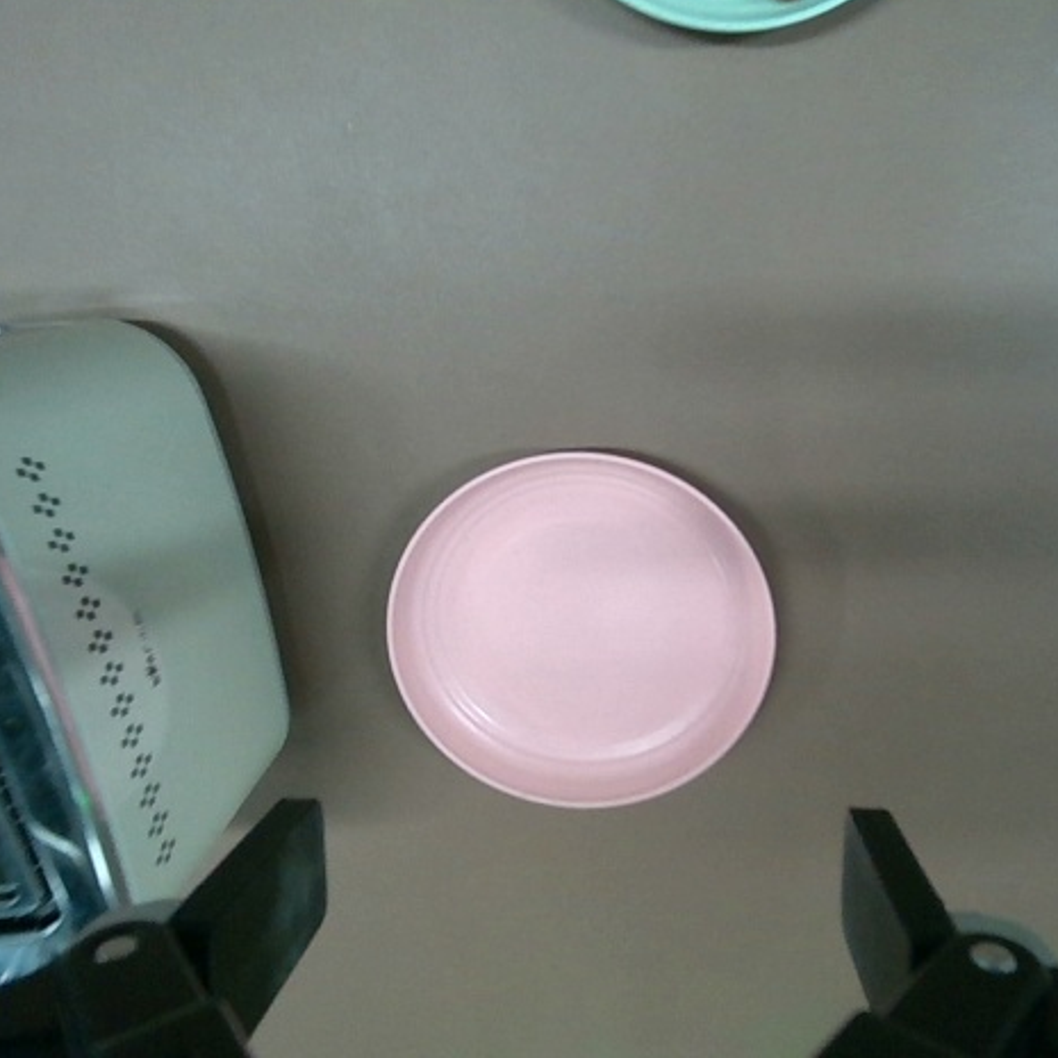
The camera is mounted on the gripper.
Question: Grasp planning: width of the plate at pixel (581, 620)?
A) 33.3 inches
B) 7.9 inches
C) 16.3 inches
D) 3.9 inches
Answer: B) 7.9 inches

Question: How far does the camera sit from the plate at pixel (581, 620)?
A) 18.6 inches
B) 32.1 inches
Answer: A) 18.6 inches

